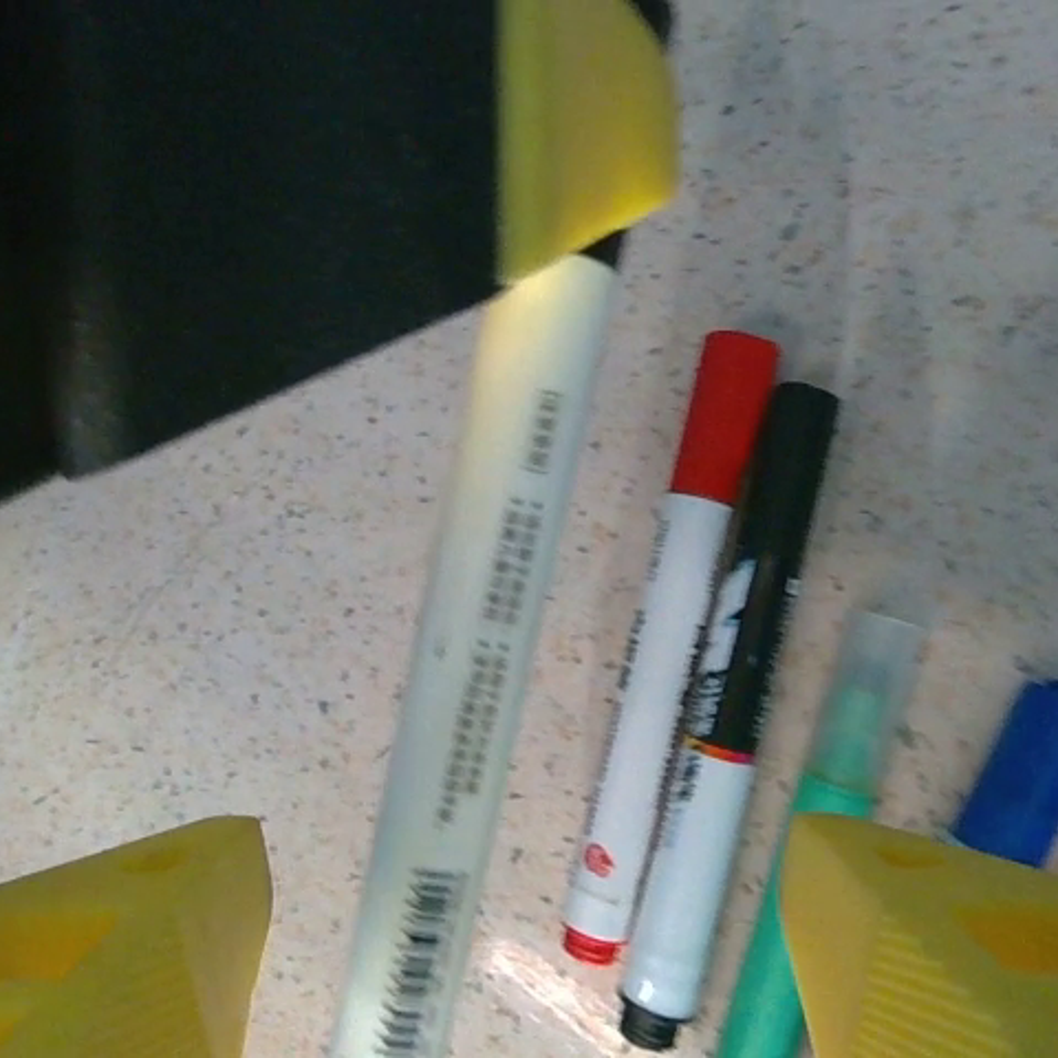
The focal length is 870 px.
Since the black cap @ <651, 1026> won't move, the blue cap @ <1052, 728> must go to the left in the image to meet it.
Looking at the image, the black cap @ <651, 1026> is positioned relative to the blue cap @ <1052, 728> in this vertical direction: down.
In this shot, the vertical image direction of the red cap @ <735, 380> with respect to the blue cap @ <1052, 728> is up.
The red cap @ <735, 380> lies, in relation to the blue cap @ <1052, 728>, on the left side of it in the image.
